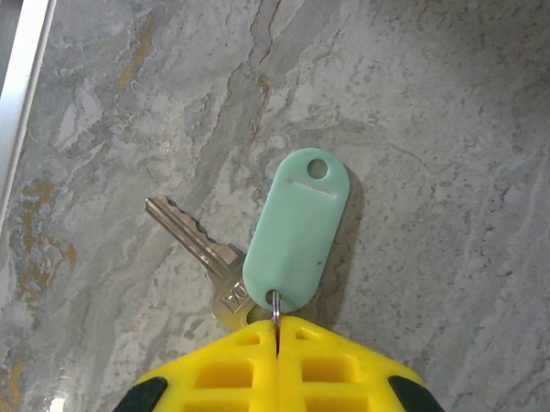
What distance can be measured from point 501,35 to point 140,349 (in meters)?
0.146

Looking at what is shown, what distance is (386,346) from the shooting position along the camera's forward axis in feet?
0.337

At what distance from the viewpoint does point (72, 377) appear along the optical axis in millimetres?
104

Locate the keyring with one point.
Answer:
(275, 308)

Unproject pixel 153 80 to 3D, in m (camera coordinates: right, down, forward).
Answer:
(-0.039, -0.040, 0.112)

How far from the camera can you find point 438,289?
0.104 m

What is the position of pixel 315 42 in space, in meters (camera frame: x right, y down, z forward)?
(0.013, -0.052, 0.112)

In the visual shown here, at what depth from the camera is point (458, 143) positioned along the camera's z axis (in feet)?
0.354

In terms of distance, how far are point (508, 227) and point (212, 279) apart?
8.9 cm

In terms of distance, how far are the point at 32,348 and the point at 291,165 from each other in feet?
0.310

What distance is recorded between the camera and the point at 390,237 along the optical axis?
0.347ft

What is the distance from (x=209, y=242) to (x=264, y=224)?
18 millimetres

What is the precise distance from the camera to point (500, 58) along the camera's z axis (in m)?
0.110

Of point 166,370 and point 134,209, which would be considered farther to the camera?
point 134,209

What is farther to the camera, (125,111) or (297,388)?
(125,111)

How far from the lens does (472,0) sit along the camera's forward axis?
11.2 centimetres

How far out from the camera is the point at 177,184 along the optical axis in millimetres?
109

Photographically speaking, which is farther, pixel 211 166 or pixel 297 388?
pixel 211 166
